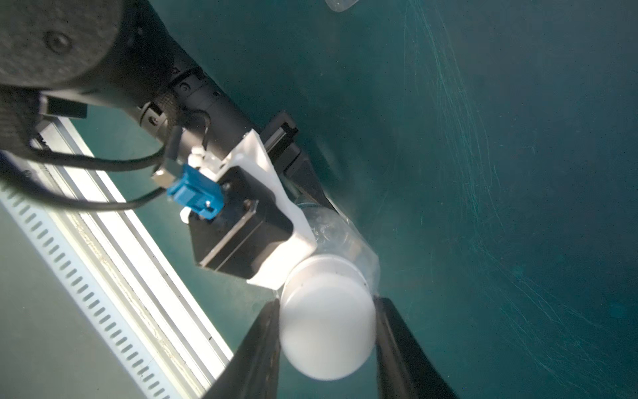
With respect to the gripper tips, the lateral displacement of the white bottle cap @ (328, 332) is 0.003 meters right.
The white bottle cap @ (328, 332) lies at roughly 0.086 meters from the camera.
